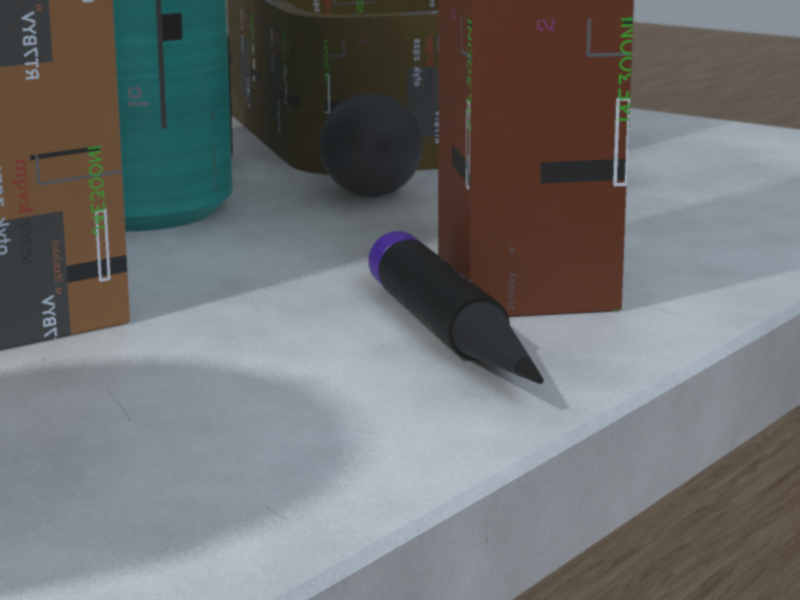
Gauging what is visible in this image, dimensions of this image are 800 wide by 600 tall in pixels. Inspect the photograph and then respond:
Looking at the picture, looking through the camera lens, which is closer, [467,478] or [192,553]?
[192,553]

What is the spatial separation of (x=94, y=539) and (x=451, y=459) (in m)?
0.074

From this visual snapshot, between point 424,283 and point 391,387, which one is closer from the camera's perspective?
point 391,387

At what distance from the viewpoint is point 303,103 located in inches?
22.26

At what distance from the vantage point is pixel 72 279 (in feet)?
1.310

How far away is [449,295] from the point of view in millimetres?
387

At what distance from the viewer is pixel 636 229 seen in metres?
0.498

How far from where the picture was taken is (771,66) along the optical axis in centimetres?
465.5

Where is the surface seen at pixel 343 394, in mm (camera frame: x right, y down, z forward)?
(-12, 21, 364)

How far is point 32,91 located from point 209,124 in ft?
0.386

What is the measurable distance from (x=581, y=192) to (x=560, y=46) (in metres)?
0.037

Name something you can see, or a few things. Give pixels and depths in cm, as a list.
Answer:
- ball (371,144): 51.8 cm

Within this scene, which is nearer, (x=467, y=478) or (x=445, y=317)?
(x=467, y=478)

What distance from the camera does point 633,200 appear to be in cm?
53.2

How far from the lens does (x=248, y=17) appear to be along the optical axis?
24.52 inches

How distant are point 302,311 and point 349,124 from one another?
114mm

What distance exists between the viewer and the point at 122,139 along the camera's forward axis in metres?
0.482

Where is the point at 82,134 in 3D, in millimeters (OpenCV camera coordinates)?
(-75, -39, 392)
